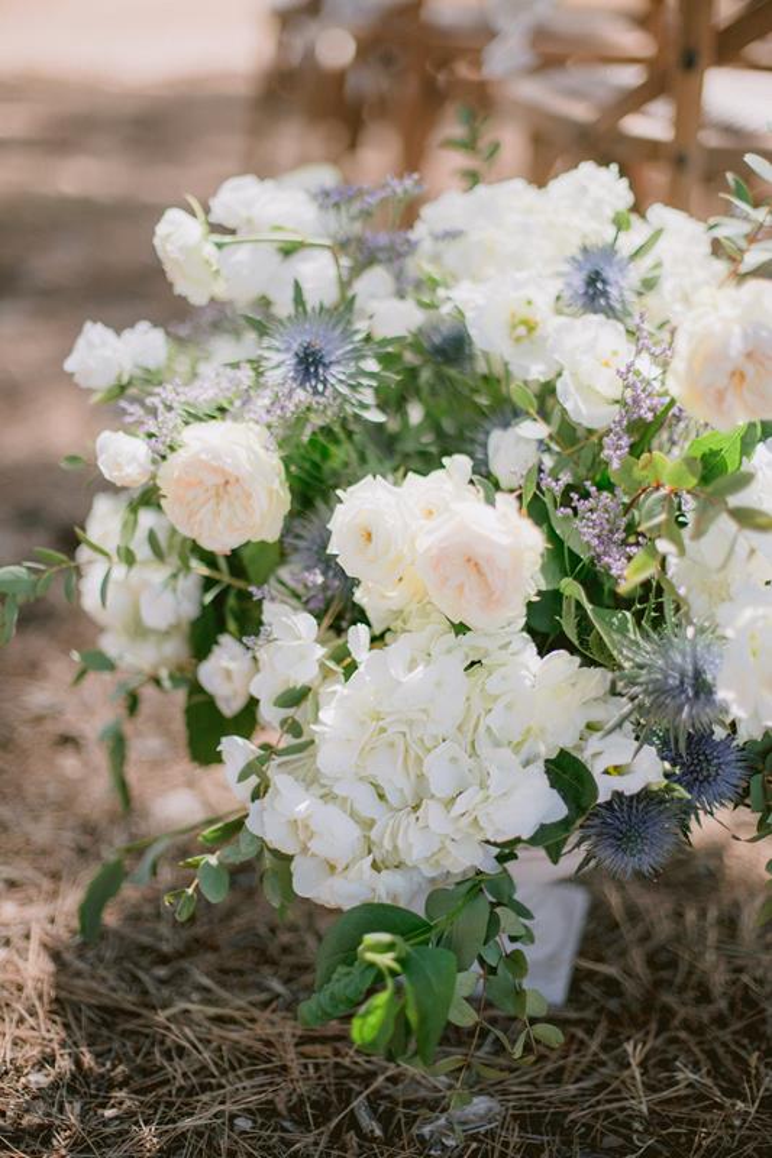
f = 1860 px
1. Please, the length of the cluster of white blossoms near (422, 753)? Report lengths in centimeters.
19.5 centimetres
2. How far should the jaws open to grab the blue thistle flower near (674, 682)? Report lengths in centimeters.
5.5 centimetres
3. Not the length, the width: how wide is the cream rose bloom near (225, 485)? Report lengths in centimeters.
7.1 centimetres
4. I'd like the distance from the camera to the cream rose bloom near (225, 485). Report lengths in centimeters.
95.7 centimetres
